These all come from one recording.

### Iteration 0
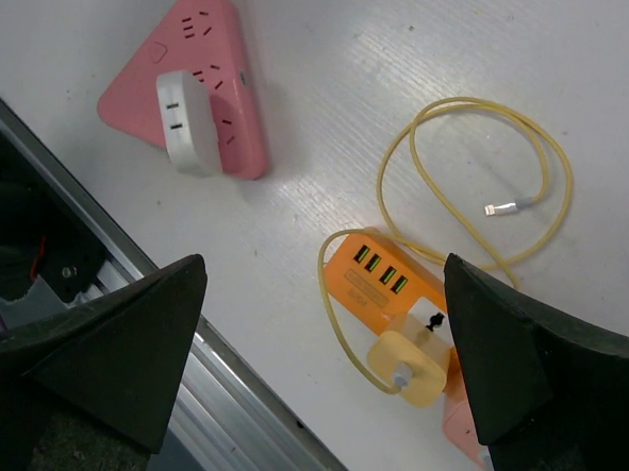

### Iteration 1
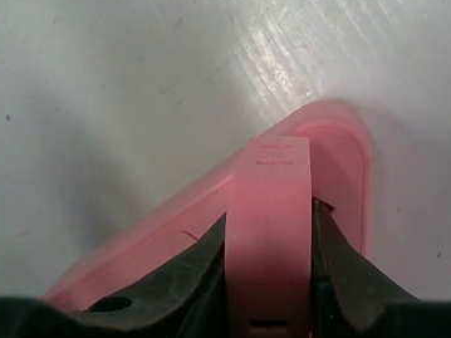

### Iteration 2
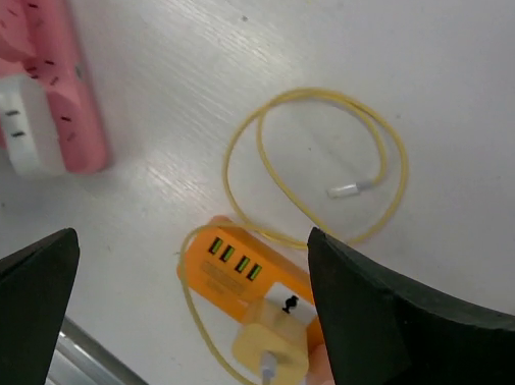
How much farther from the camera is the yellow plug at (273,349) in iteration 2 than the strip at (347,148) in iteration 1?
8.0 centimetres
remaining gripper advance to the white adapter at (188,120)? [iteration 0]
12.1 centimetres
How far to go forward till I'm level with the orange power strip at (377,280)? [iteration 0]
6.1 centimetres
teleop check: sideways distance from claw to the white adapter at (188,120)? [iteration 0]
Left 8.5 centimetres
